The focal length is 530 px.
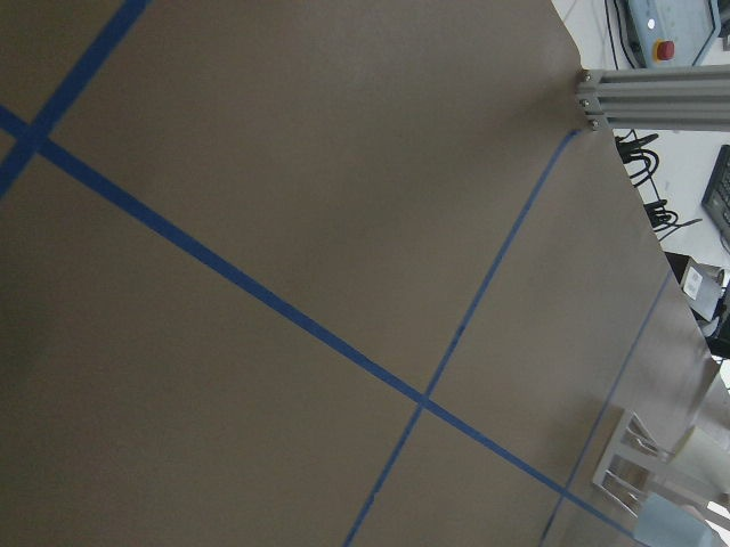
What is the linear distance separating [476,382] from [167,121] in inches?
16.53

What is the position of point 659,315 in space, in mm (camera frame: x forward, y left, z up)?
(878, -487, -64)

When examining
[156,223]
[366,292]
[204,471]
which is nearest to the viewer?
[156,223]

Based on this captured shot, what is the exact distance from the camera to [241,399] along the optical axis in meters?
0.41

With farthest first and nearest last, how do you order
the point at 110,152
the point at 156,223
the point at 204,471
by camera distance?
the point at 204,471, the point at 156,223, the point at 110,152

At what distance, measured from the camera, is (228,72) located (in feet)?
1.14

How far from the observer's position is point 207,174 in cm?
35.3

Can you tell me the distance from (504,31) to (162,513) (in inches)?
19.81

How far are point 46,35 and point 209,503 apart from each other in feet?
1.09

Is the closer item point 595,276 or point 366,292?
point 366,292

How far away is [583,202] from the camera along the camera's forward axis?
651 mm

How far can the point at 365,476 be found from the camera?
512mm

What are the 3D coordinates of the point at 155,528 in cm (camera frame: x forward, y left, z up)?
(38.5, 15.3, -18.3)

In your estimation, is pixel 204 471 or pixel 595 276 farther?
pixel 595 276

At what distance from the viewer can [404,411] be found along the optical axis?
528 millimetres

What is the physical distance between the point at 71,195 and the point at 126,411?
0.478 feet

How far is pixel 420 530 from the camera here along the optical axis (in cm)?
58.5

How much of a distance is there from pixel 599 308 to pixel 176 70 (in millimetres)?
626

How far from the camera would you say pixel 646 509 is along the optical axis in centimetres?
79.1

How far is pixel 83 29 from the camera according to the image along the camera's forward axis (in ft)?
0.96

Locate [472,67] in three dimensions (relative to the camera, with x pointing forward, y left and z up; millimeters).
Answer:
(483, -97, 190)

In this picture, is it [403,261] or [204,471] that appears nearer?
[204,471]

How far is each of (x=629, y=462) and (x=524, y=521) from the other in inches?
11.97
